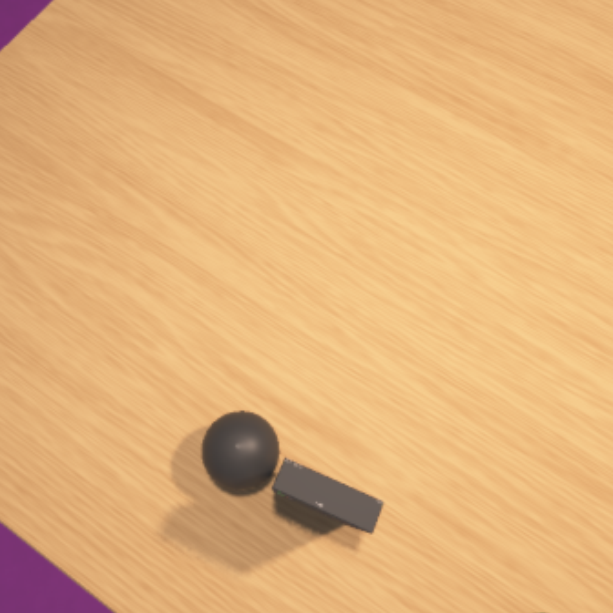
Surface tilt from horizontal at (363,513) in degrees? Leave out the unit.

0

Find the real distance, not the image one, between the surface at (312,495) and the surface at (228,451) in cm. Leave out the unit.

8.6

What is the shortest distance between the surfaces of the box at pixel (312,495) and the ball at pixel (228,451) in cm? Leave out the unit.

0.5

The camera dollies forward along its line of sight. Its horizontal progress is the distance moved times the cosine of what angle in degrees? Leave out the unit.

69

